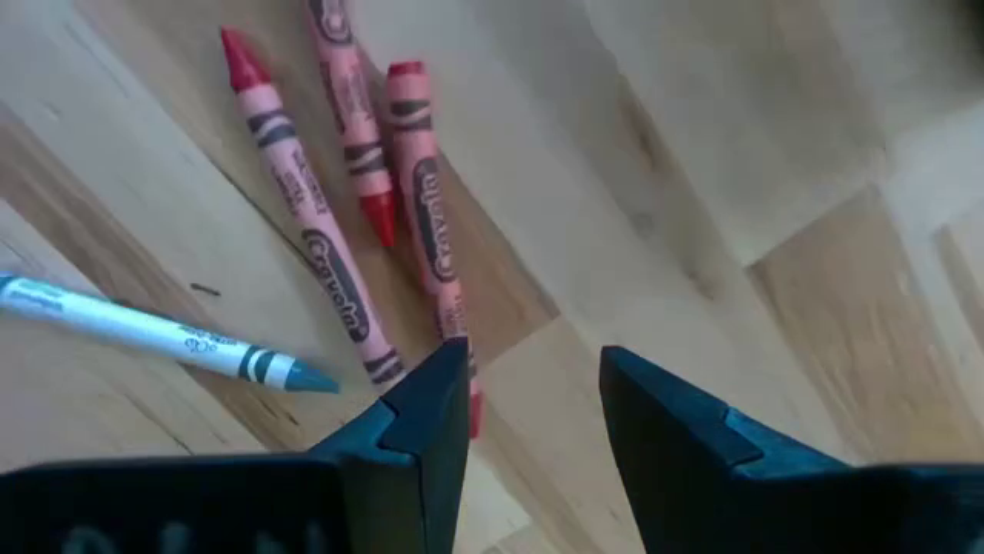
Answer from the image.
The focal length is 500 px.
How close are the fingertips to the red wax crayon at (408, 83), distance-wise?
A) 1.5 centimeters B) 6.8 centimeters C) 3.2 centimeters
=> B
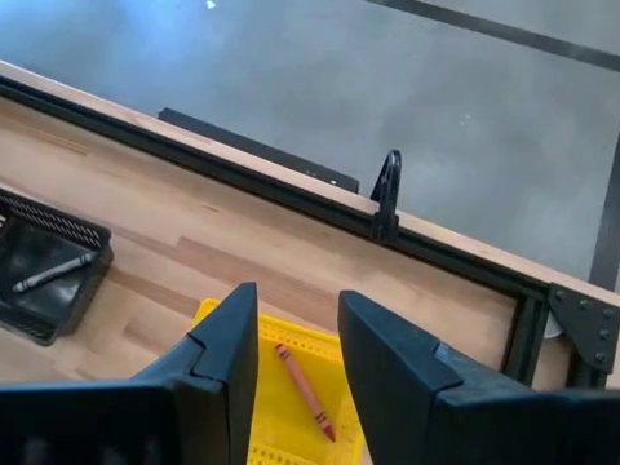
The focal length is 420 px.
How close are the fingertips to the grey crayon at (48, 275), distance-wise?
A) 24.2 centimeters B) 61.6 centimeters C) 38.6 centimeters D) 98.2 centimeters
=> C
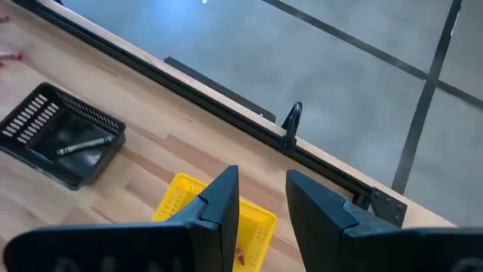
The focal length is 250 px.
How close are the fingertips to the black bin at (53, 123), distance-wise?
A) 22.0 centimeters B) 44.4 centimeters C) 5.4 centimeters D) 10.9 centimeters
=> B
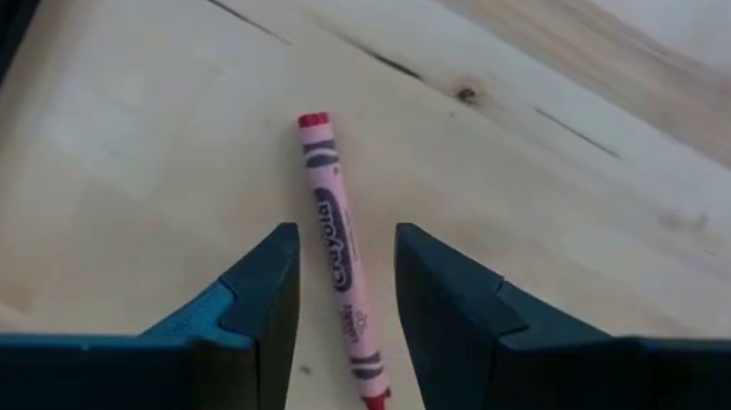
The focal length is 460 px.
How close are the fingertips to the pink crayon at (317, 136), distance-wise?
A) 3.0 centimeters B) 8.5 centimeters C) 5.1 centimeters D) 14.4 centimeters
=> A
